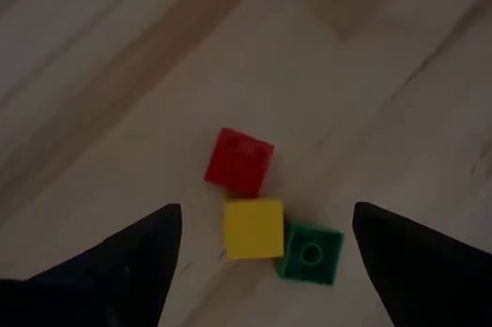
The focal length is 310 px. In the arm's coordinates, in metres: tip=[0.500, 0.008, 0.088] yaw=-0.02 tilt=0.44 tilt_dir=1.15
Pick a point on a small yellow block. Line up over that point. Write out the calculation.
Small yellow block: at (253, 216)
Spot straight below the gripper: (244, 205)
Gap right in the image ≈ 0.005 m
Gap up in the image ≈ -0.007 m
Image right, in the arm's axes = (cos(yaw), sin(yaw)) = (cos(-0.02), sin(-0.02)) = (1.000, -0.020)
Image up, in the arm's axes = (-sin(yaw), cos(yaw)) = (0.020, 1.000)
Move = gap right * image right + gap up * image up = 0.005 * (1.000, -0.020) + (-0.007) * (0.020, 1.000) = (0.005, -0.007) m
Target = tip + move = (0.500, 0.008) + (0.005, -0.007) = (0.505, 0.001) m
Length of the move = sqrt(0.005^2 + (-0.007)^2) = 0.009 m
Already lined up (within 0.02 m)? 0.009 < 0.02, so yes
